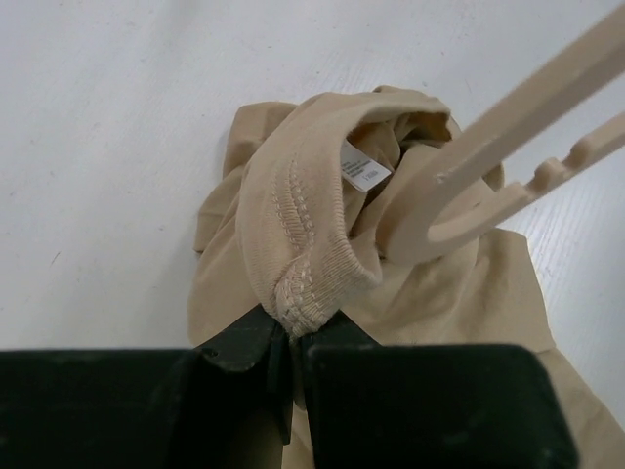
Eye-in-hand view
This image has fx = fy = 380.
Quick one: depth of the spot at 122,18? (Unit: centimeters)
roughly 32.5 centimeters

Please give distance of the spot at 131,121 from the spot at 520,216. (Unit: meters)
roughly 0.312 meters

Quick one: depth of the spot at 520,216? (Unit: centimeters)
roughly 28.4 centimeters

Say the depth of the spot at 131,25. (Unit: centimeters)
roughly 32.3 centimeters

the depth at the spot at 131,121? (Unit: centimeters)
roughly 30.5 centimeters

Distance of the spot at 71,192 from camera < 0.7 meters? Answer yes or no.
yes

